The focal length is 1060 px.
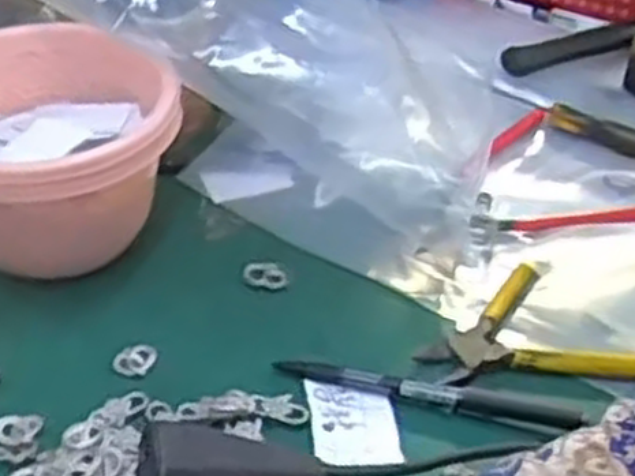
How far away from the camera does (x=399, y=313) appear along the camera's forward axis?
0.581 m

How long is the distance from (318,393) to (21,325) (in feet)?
0.529

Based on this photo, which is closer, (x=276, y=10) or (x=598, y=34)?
(x=276, y=10)

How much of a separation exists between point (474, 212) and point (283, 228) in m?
0.118

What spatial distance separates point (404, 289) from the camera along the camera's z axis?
60.7cm

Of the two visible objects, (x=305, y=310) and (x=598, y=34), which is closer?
(x=305, y=310)

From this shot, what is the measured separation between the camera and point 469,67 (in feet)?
2.387

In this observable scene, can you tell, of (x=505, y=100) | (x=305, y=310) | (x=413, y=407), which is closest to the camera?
(x=413, y=407)

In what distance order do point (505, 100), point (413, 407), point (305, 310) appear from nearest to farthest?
1. point (413, 407)
2. point (305, 310)
3. point (505, 100)

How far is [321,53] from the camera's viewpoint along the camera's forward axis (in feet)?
1.875

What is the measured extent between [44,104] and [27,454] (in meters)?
0.229

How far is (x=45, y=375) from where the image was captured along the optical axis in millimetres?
533

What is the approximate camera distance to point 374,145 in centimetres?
65.4

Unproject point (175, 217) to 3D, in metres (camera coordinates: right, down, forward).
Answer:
(-0.087, -0.013, 0.646)

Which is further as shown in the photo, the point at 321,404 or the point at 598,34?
the point at 598,34

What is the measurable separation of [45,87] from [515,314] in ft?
0.999

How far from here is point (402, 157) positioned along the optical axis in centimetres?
65.3

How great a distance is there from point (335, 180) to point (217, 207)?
8.1cm

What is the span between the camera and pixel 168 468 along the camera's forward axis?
0.398 m

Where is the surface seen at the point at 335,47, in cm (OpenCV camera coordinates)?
(1.0, -10.4, 57.5)

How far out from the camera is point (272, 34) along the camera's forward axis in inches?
22.40

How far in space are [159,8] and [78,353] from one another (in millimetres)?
188

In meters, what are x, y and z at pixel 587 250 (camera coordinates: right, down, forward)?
(0.156, 0.007, 0.624)
